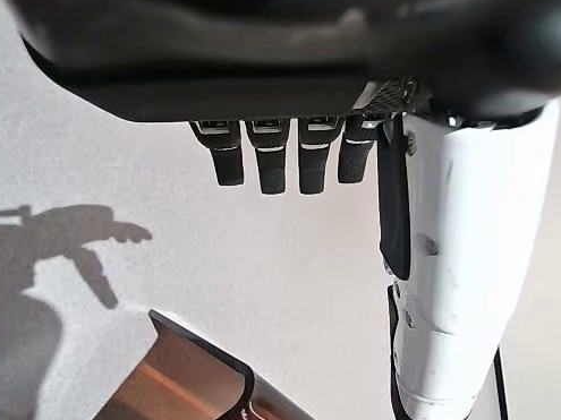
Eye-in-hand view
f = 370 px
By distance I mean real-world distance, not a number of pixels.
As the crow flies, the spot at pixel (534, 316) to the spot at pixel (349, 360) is 827 millimeters.
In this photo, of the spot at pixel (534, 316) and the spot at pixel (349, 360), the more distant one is the spot at pixel (534, 316).
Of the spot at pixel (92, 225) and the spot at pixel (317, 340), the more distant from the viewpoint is the spot at pixel (317, 340).
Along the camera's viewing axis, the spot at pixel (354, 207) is 747 millimeters out.
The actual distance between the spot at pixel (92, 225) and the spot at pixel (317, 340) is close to 395 millimeters.
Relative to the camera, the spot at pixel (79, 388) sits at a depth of 420 millimeters.
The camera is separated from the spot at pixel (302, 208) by 664 millimeters.
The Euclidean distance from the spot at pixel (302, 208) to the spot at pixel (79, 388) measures 417 millimeters.
